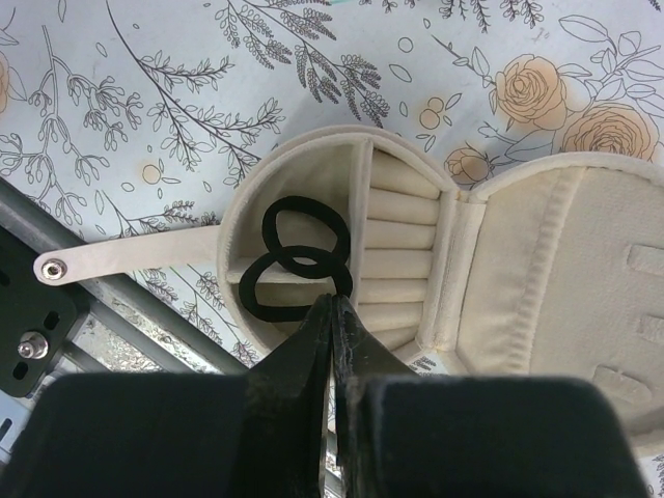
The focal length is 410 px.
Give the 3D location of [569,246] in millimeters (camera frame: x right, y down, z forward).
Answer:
(79, -2, 137)

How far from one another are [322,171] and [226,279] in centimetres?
5.3

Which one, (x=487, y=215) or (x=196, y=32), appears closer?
(x=487, y=215)

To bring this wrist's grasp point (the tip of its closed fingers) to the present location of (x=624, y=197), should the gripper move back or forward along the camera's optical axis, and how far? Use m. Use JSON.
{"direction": "back", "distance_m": 0.024}

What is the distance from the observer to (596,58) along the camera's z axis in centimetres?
16.4

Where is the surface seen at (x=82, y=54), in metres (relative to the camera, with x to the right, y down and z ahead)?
(-0.116, -0.091, 0.184)

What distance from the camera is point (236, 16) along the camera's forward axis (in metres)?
0.175

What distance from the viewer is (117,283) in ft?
0.666

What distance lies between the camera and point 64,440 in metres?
0.030

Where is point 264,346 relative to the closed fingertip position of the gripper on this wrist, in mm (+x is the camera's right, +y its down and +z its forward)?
(-26, 16, 1)

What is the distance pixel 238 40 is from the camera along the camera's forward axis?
0.177 m

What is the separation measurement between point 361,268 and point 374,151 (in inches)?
1.66

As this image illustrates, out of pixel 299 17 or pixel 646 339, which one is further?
pixel 299 17

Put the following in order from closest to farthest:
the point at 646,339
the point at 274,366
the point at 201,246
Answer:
1. the point at 274,366
2. the point at 646,339
3. the point at 201,246

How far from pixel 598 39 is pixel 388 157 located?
103 mm

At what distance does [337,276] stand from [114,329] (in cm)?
13.4

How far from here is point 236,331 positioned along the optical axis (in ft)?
0.663

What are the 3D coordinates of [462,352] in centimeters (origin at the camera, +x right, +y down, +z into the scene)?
(5.1, 4.0, 16.4)

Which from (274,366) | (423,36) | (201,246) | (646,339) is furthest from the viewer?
(201,246)

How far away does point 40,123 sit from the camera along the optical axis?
0.192 meters

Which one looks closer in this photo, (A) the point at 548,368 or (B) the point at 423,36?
(A) the point at 548,368

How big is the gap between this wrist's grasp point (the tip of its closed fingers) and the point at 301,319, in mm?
15

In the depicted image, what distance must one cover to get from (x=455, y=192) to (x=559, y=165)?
3.5 centimetres

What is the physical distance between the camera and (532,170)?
0.449 ft

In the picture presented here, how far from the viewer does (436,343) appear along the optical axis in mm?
162

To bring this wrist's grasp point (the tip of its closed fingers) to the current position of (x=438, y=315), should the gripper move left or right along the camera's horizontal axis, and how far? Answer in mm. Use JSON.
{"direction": "right", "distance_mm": 42}

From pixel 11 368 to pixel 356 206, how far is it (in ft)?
0.656
